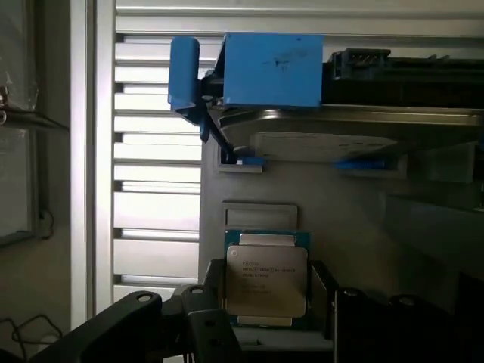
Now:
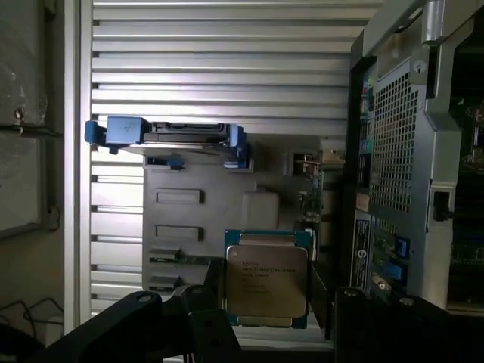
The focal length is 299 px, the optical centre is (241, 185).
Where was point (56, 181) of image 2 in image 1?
[49, 182]
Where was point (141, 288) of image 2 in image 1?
hidden
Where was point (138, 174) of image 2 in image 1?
[192, 179]
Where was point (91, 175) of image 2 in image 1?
[114, 180]
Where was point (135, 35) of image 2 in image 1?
out of view
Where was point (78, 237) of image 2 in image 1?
[92, 276]
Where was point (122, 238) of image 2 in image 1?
[163, 279]
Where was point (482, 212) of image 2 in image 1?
out of view
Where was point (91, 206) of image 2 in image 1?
[114, 228]
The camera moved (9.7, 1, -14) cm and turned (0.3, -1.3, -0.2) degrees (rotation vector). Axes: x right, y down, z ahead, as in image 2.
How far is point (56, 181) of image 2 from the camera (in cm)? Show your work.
Match in image 1: (49, 182)
Lens distortion: small
Without the rotation = (49, 182) rotated by (-0.3, 1.3, 0.2) degrees = (58, 183)
Disparity in x = 58 - 56 = 2 px, too small to triangulate
Depth ≈ 127.8 cm
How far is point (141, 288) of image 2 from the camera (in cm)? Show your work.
Match in image 1: hidden, so can't triangulate
Depth ≈ 39.1 cm
